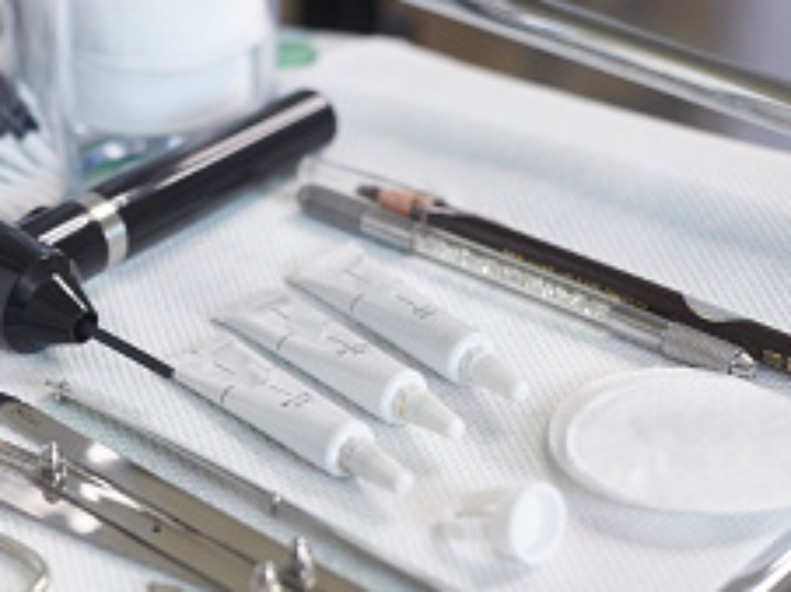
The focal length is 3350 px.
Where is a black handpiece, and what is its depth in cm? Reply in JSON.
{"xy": [180, 183], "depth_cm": 81.2}
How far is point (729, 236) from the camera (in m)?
0.827
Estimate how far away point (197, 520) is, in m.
0.714
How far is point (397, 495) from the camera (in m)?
0.730
